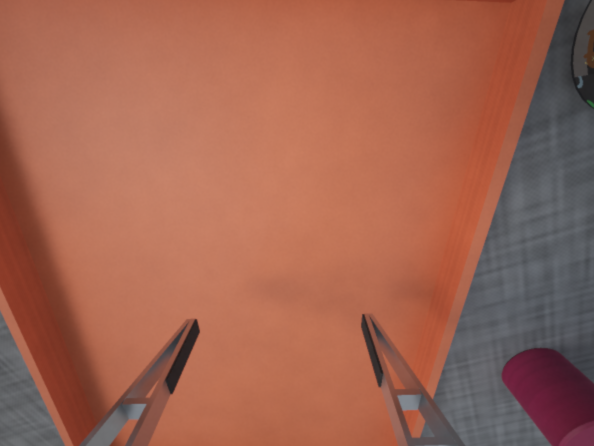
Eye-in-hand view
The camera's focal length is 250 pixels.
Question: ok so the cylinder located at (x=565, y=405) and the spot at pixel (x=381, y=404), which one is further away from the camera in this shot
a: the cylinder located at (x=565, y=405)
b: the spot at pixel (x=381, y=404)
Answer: b

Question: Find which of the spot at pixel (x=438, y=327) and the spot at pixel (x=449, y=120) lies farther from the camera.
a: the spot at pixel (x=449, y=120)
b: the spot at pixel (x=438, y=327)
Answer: b

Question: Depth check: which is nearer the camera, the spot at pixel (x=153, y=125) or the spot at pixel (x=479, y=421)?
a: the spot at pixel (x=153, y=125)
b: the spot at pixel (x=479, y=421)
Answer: a

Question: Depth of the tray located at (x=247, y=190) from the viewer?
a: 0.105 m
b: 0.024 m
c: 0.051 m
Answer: a

